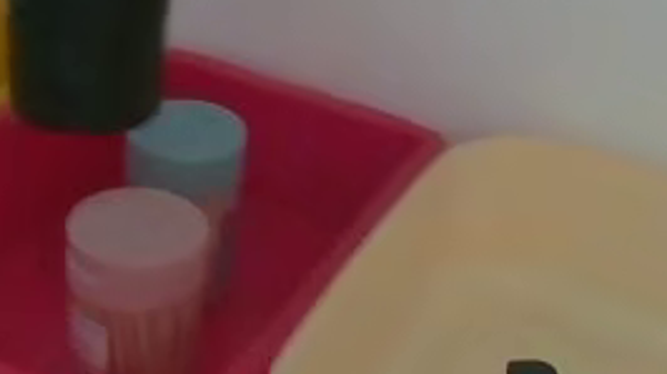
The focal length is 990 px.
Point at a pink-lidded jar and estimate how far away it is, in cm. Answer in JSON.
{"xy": [136, 239], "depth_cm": 36.1}
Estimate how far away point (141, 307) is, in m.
0.359
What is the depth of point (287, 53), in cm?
51.9
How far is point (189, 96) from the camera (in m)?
0.522
